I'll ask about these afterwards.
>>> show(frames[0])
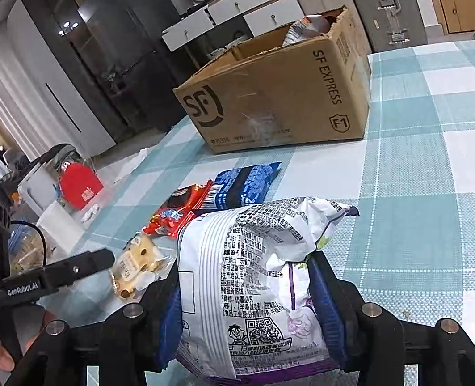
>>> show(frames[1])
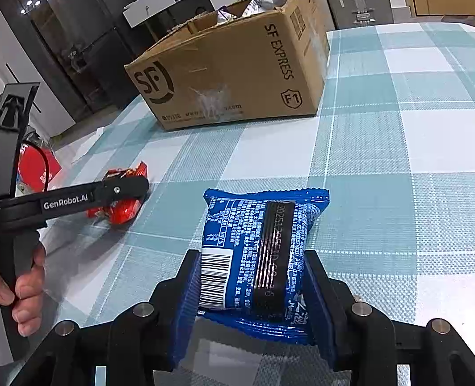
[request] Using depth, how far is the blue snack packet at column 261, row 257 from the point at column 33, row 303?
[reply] 0.192 m
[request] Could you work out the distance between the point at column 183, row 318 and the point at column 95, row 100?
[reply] 3.172 m
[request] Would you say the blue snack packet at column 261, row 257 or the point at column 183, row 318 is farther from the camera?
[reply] The blue snack packet at column 261, row 257
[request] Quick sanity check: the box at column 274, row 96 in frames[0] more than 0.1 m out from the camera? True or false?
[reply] True
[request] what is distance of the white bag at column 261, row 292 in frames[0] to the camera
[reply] 0.094 m
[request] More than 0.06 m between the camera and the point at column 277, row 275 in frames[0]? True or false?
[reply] True
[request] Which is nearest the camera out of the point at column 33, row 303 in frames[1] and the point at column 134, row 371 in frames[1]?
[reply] The point at column 134, row 371 in frames[1]
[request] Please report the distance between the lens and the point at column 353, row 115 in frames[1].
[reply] 0.237 m
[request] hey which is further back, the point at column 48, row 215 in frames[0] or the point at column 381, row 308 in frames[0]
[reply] The point at column 48, row 215 in frames[0]
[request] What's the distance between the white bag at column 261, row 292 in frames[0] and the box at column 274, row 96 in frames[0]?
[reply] 0.225 m
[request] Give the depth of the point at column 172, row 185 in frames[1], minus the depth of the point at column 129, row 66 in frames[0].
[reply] -1.978 m
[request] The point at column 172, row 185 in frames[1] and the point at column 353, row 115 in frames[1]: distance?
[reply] 0.195 m
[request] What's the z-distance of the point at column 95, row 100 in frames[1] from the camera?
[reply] 2.623 m
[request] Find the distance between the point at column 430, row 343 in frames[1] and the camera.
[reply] 0.054 m
